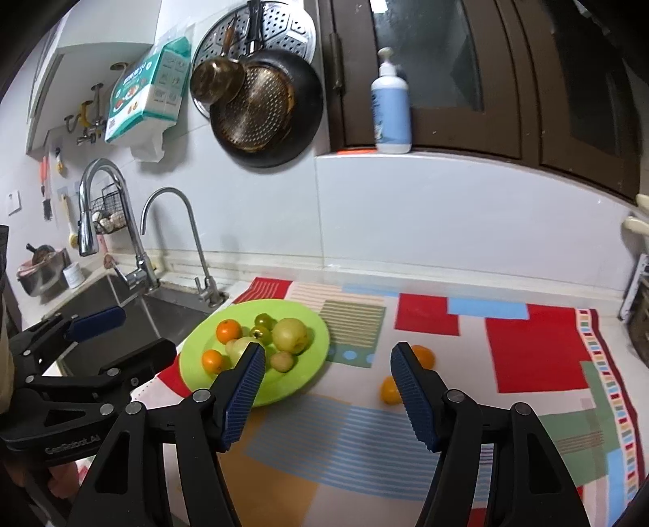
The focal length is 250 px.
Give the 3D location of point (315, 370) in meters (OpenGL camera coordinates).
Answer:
(-0.015, -0.107, -0.279)

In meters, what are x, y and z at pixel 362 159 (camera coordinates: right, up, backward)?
(0.053, 0.186, -0.356)

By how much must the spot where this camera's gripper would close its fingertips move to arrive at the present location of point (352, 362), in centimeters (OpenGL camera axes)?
(3.1, -7.1, -18.1)

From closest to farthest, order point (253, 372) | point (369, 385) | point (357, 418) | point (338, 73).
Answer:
1. point (253, 372)
2. point (357, 418)
3. point (369, 385)
4. point (338, 73)

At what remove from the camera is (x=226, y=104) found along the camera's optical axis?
0.322m

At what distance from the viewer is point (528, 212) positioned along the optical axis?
297mm

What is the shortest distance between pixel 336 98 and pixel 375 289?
359 mm

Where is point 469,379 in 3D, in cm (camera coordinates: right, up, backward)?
(17.7, -12.5, -25.8)

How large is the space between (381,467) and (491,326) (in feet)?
0.898

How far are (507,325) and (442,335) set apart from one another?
119mm

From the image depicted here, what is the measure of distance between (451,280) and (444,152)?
8.71 inches

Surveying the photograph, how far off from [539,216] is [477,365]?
0.263 meters

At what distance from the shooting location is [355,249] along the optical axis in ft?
1.433

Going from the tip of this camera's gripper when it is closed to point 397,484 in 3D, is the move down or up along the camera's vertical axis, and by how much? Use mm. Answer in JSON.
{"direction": "down", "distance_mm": 149}

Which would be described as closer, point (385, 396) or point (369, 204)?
point (385, 396)

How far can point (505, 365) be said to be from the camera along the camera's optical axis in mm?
262

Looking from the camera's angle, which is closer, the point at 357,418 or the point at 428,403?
the point at 428,403

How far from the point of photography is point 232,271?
54.0 centimetres

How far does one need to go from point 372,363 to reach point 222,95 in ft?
1.523

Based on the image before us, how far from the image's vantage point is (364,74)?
0.330m

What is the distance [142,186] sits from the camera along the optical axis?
0.540m

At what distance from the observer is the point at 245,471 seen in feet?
0.591

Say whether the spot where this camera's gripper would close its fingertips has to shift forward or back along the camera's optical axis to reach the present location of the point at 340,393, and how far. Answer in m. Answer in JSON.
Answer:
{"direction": "forward", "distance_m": 0.139}

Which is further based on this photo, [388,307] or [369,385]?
[388,307]

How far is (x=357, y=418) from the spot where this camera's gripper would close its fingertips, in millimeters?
158

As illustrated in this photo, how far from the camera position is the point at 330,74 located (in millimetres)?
336

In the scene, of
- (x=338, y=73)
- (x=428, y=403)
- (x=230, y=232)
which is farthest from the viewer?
(x=230, y=232)
